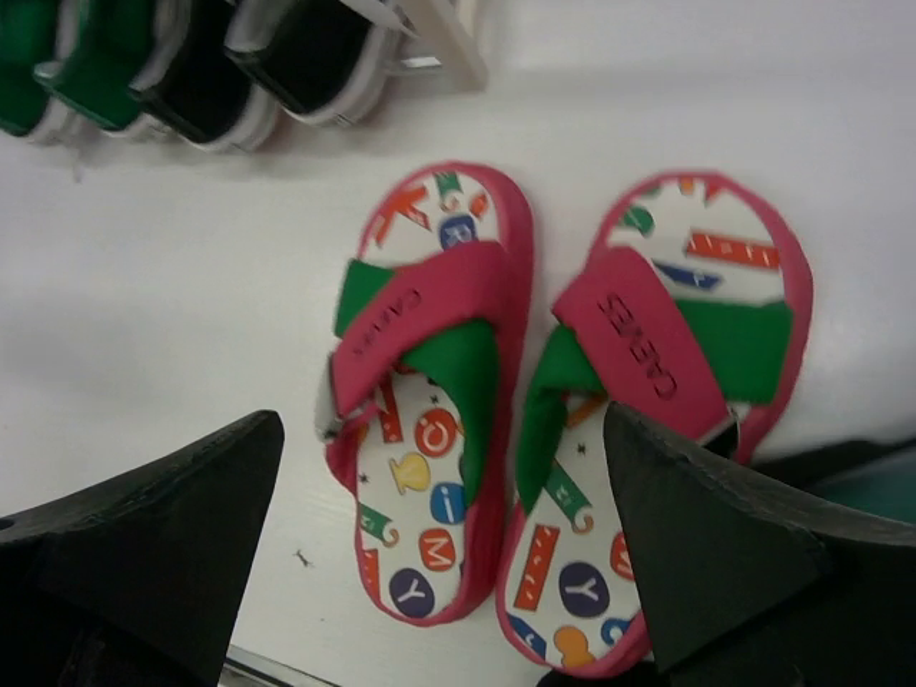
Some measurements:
From the viewpoint of this photo, the flip-flops at (430, 301) is 10.0 inches away.
Lining my fingers up with the flip-flops at (430, 301) takes a sideways move of 0.3 inches left.
